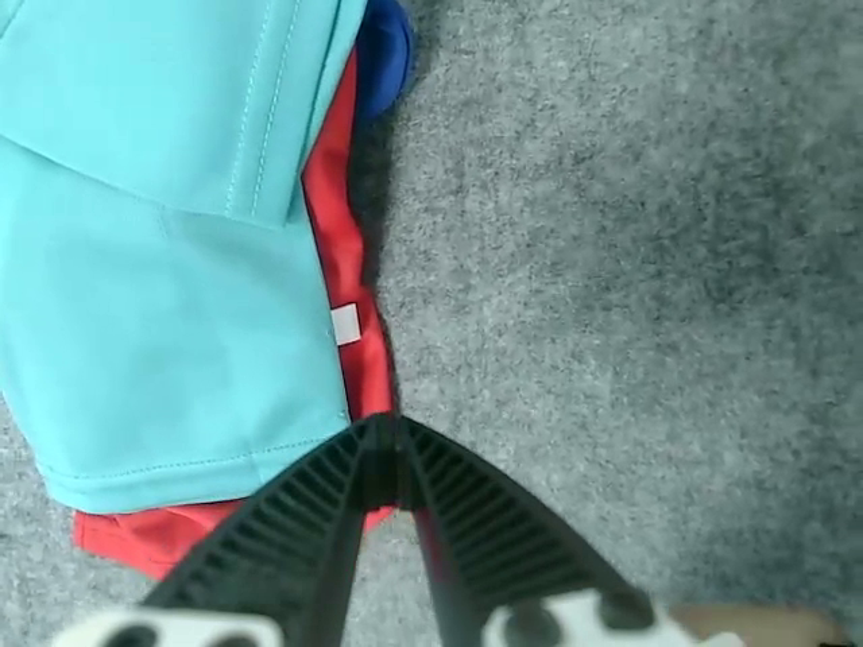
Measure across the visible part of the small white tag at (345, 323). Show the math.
Actual size ≈ 1.4 cm
Endpoints: (343, 306), (349, 343)
Apparent size = √((349 − 343)² + (343 − 306)²) = 37 px
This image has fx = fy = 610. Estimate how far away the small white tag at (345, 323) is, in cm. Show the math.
Distance from the camera = focal length × actual size ÷ apparent size = 610 × 1.4 ÷ 37 = 23.1 cm
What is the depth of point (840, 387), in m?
0.192
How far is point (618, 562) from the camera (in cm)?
21.0
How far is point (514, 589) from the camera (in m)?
0.082
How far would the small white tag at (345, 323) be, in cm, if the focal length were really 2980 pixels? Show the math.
Distance from the camera = focal length × actual size ÷ apparent size = 2980 × 1.4 ÷ 37 = 112.8 cm
